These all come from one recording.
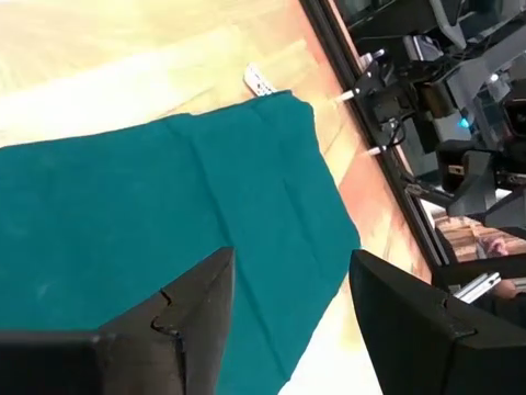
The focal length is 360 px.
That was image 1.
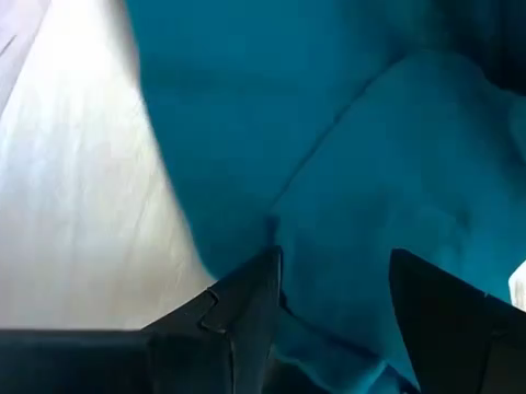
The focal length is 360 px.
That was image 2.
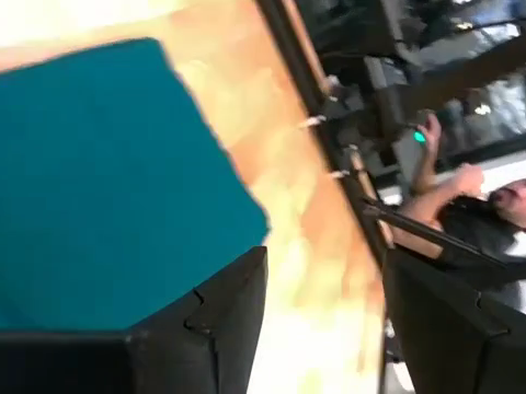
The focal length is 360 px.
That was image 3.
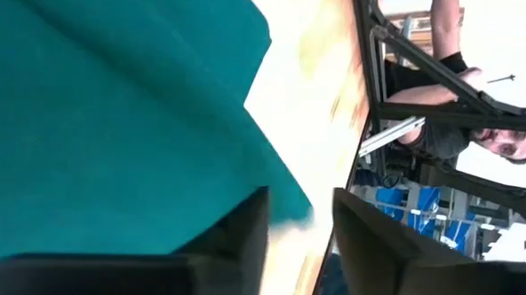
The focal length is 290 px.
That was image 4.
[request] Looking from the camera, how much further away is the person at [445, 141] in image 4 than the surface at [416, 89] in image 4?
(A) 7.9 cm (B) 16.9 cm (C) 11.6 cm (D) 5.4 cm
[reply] C
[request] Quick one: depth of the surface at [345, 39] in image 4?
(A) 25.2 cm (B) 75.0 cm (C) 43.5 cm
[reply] C
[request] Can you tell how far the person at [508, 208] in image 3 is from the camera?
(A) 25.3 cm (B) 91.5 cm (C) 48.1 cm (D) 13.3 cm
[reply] B
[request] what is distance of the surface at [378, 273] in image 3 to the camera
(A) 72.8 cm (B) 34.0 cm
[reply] A
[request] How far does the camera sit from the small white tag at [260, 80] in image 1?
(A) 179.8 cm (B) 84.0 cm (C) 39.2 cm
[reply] C
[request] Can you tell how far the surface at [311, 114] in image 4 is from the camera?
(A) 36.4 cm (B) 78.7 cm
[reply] A
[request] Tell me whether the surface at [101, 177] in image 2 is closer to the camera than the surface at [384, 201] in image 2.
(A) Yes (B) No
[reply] A
